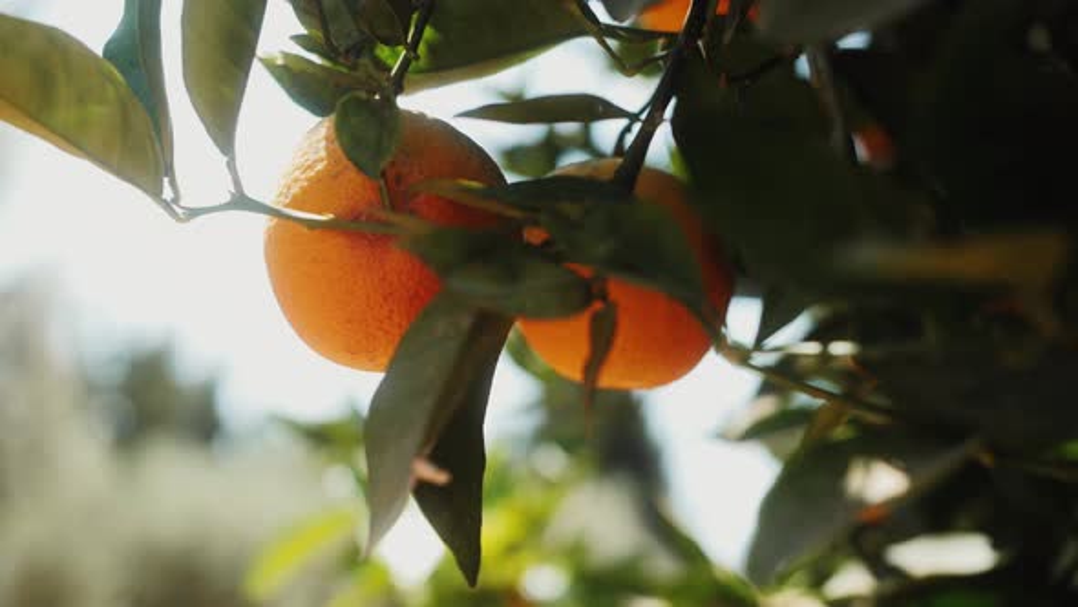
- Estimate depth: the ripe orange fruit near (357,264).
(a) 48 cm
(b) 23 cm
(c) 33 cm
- a
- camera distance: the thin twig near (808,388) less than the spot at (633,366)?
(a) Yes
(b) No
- a
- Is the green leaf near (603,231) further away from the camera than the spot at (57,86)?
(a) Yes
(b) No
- b
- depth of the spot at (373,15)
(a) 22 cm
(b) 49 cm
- b
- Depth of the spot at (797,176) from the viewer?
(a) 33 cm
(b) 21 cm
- a
